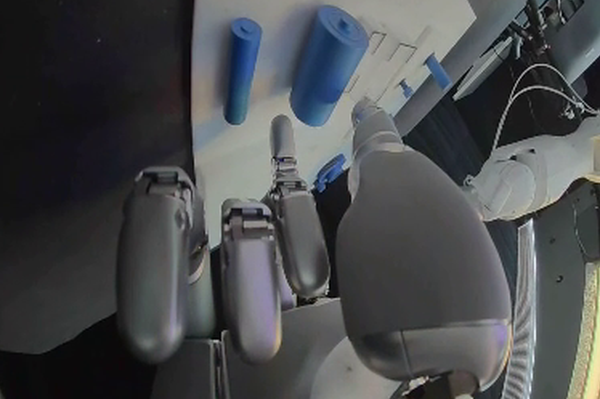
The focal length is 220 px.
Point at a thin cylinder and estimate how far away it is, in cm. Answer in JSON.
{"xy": [239, 68], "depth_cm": 8.9}
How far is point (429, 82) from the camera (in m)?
0.41
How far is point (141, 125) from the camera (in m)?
0.09
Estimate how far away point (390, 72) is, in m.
0.20
